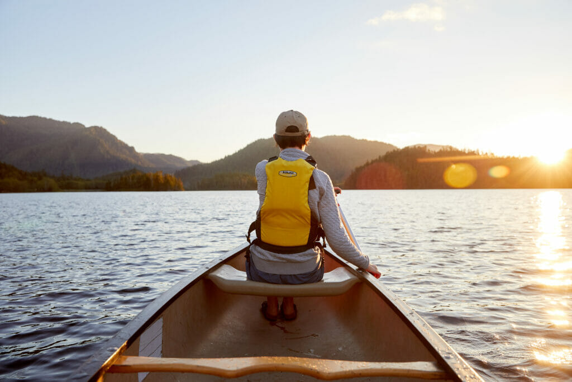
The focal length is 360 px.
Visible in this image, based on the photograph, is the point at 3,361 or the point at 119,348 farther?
the point at 3,361

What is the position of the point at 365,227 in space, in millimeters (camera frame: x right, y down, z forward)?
(4852, 2263, 22172)

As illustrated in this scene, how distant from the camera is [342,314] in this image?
4.59 metres

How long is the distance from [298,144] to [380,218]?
26.1 m

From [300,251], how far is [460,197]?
3349 inches

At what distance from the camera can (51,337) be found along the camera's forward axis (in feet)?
18.7

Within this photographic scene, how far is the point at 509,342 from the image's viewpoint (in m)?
5.43

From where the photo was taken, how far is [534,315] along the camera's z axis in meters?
6.62

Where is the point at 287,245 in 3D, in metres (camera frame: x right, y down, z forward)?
(0.02, 0.54, 3.57)

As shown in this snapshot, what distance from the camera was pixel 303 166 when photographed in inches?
137

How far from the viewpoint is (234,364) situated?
6.98 feet

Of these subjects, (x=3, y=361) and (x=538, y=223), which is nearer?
(x=3, y=361)

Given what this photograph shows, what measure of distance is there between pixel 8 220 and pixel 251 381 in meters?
33.8

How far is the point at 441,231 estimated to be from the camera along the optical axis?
1986cm

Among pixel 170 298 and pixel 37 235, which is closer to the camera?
pixel 170 298

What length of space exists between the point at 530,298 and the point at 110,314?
851 cm

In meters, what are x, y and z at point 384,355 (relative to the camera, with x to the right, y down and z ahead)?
(0.94, 1.58, 3.47)

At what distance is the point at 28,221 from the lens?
90.0 feet

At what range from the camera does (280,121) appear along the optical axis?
368cm

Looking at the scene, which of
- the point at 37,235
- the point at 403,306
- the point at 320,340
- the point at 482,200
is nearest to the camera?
the point at 403,306

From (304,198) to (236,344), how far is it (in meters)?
1.89

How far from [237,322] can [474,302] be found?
5316 mm

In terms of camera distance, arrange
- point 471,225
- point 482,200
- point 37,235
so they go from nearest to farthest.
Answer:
1. point 37,235
2. point 471,225
3. point 482,200
